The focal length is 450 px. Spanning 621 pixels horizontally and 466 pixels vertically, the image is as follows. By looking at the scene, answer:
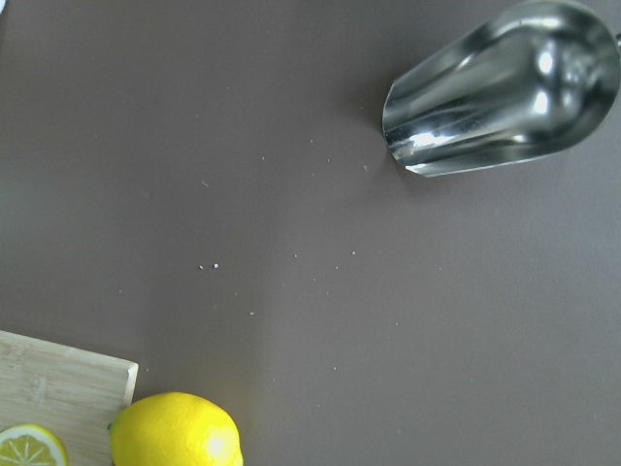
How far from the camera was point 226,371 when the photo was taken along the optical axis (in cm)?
34.2

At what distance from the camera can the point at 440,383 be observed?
0.34m

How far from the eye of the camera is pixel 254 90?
33.2 cm

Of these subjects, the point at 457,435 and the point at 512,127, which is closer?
the point at 512,127

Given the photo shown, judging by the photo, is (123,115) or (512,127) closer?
(512,127)

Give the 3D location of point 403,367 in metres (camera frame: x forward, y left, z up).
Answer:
(0.341, -0.069, -0.103)

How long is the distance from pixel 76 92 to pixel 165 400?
232mm

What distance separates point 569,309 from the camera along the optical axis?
338 mm

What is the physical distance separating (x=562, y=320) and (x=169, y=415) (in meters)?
0.29

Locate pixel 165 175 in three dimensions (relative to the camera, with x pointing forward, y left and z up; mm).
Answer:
(335, 109, 42)

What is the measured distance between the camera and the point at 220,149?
33.4 centimetres

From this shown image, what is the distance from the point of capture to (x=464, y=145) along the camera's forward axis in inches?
12.20

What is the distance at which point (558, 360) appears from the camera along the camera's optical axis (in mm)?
340

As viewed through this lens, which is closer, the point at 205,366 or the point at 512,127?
the point at 512,127

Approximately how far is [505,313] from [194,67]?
0.970 ft

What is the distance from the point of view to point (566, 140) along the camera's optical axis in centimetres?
29.6

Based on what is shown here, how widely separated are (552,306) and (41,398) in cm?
38.7

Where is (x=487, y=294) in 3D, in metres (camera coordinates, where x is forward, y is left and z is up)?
(0.338, -0.132, -0.047)

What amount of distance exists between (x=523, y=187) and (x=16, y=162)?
380 millimetres

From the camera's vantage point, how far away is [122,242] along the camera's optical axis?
0.34 metres

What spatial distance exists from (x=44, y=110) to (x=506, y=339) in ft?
1.27
